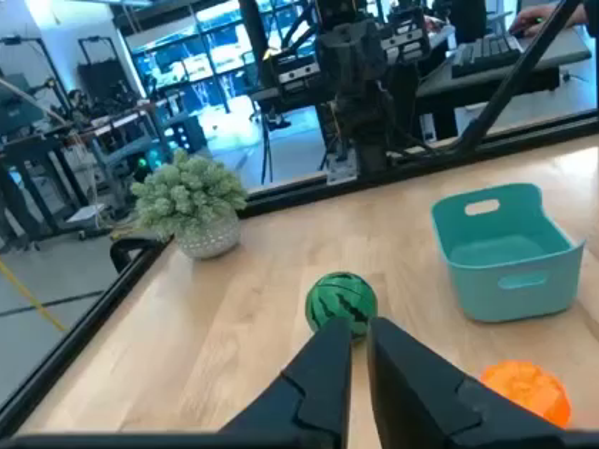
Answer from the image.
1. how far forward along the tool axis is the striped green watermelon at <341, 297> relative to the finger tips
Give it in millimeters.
237
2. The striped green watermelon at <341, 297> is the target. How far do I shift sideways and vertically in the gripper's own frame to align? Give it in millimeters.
right by 7, down by 96
